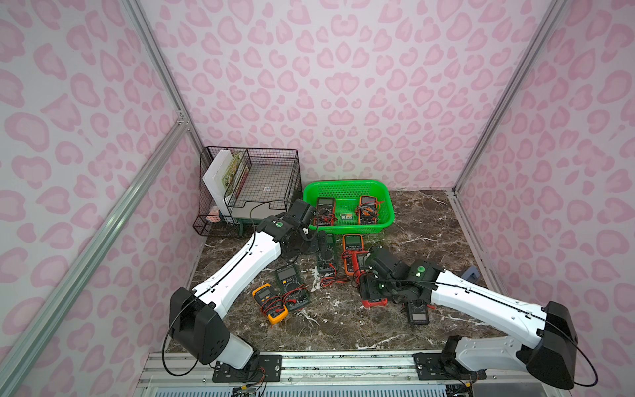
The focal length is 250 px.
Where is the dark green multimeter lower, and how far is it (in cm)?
(292, 283), 89.3 cm
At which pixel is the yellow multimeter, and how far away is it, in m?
(271, 305), 0.826 m
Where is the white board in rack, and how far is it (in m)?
(213, 178), 0.906 m
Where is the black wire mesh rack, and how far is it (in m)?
(237, 183), 0.984 m
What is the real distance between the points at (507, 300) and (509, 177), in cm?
66.5
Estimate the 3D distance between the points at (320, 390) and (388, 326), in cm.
28.4
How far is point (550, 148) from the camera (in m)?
0.768
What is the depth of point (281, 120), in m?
0.987
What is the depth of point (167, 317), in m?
0.873
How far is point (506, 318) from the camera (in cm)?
43.7
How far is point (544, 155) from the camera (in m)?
0.791
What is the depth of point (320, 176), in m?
1.211
